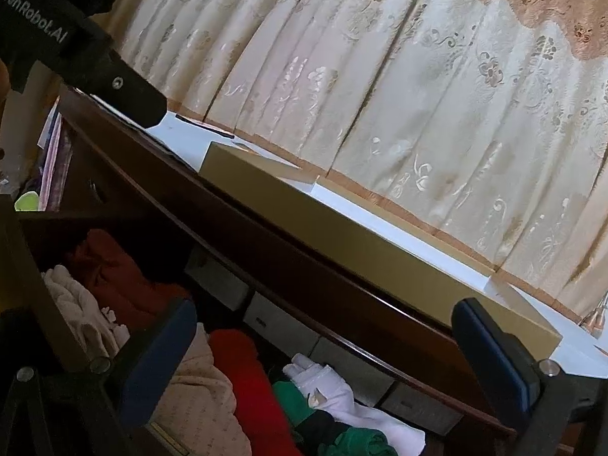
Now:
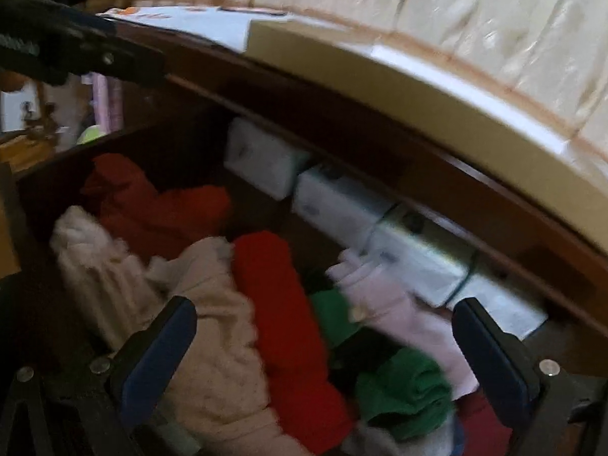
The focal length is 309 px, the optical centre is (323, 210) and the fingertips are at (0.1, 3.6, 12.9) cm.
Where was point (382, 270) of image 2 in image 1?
[329, 373]
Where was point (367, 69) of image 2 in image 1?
[306, 206]
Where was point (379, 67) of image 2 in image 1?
[318, 205]
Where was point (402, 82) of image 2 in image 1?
[336, 222]
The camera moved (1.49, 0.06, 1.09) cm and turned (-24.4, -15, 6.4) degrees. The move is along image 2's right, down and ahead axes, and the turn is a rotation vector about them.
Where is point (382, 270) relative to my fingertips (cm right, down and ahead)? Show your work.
In image 1: (329, 373)
Lens distortion: too large to triangulate
Estimated depth ≈ 21.9 cm
Right of the camera = (x - centre x) · depth / focal length = (382 - 323) · 21.9 / 309 = 4.2 cm
Down from the camera = (y - centre y) · depth / focal length = (270 - 210) · 21.9 / 309 = 4.3 cm
Offset = (right, down, depth) - fingertips = (4.2, 4.3, 21.9) - (0.1, 3.6, 12.9) = (4.1, 0.7, 9.0) cm
Between the fingers? no
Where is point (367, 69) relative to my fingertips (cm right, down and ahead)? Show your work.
In image 1: (306, 206)
Lens distortion: too large to triangulate
Estimated depth ≈ 16.2 cm
Right of the camera ≈ 2.5 cm
Down from the camera ≈ -8.0 cm
Offset = (right, down, depth) - fingertips = (2.5, -8.0, 16.2) - (0.1, 3.6, 12.9) = (2.4, -11.6, 3.3) cm
Between the fingers? no
